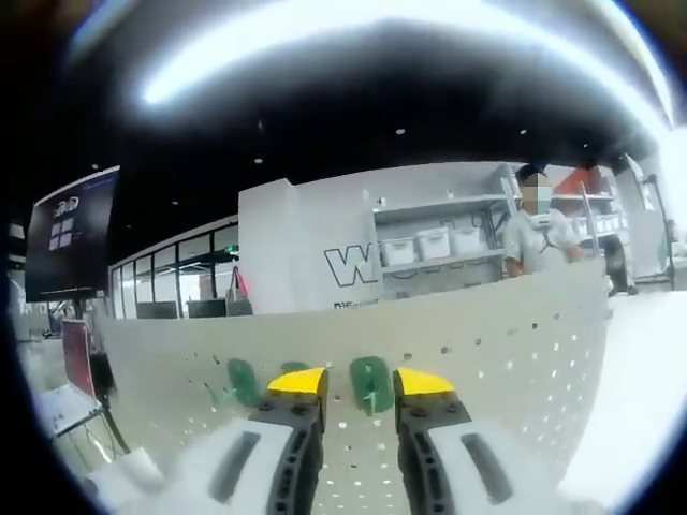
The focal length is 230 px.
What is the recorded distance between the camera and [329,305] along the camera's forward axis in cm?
268.7

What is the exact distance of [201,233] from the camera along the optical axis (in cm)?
361.1

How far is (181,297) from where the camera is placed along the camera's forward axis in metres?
3.64

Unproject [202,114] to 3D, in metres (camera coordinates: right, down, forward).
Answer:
(-1.408, -1.364, 1.367)

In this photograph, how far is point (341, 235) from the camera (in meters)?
2.75

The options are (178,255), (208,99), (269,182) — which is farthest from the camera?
(178,255)

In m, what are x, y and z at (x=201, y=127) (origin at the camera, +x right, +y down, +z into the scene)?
(-1.505, -1.324, 1.512)

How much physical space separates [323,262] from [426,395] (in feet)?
8.83

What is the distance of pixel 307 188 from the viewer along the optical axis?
285.5 centimetres

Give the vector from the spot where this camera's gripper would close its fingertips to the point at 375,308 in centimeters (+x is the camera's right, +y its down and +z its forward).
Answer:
(0.0, -2.7, 1.6)

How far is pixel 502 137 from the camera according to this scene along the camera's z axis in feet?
6.97

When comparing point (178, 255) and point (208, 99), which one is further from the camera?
point (178, 255)

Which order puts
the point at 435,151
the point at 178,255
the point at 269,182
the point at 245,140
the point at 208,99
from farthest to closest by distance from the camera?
the point at 178,255
the point at 269,182
the point at 435,151
the point at 245,140
the point at 208,99

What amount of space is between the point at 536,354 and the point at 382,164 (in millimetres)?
2914

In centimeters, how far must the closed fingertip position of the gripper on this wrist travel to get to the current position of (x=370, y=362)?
1.7

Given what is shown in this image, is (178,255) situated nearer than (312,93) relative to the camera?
No

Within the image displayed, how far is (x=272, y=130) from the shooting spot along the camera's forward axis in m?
1.85

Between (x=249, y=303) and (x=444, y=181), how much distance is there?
289.4cm

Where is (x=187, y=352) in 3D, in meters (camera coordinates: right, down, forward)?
(-0.159, 0.083, 0.158)

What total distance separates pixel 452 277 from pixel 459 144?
1.65 metres

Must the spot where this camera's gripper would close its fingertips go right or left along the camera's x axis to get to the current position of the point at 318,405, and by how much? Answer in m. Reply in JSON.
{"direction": "left", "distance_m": 0.025}

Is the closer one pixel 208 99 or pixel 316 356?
pixel 316 356

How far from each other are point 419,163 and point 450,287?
1640 millimetres

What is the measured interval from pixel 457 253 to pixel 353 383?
205.9 cm

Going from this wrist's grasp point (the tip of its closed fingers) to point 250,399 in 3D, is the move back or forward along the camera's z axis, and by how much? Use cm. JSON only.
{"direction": "forward", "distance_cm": 2.0}

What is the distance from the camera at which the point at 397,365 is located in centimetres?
13.9

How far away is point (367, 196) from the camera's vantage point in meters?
2.15
